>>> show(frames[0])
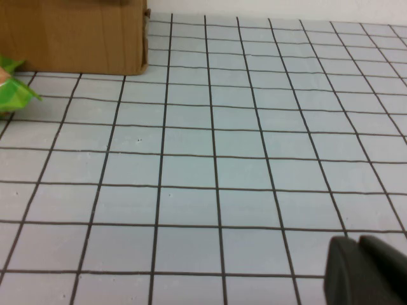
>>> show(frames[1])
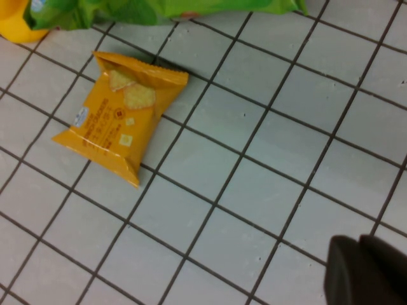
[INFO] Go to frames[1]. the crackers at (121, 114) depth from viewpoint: 25.5 centimetres
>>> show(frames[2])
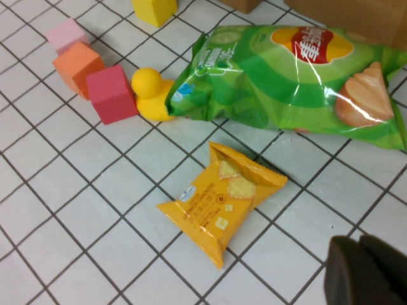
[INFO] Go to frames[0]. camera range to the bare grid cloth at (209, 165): 33.7 centimetres
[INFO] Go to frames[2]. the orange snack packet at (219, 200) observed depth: 28.6 centimetres
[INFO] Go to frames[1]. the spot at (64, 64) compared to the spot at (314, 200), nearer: the spot at (314, 200)
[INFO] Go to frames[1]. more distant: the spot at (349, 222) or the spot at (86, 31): the spot at (86, 31)
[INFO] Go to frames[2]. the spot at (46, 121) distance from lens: 38.2 centimetres
